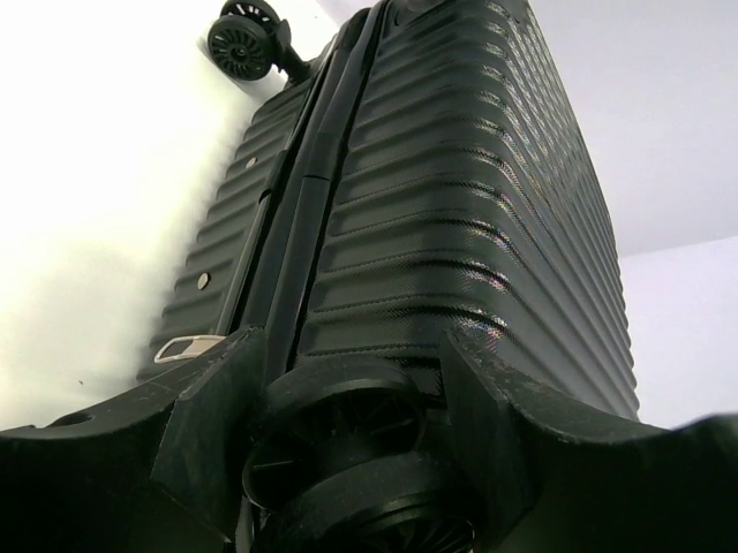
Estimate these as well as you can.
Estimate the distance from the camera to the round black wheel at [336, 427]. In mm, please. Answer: 114mm
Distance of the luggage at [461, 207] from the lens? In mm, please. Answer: 183mm
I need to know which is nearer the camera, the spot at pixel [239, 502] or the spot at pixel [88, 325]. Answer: the spot at pixel [239, 502]
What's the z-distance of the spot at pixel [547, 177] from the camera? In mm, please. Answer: 257mm
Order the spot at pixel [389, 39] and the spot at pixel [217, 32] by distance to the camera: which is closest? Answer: the spot at pixel [389, 39]
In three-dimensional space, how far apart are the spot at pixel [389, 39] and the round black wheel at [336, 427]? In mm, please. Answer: 256mm
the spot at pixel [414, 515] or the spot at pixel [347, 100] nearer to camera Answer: the spot at pixel [414, 515]
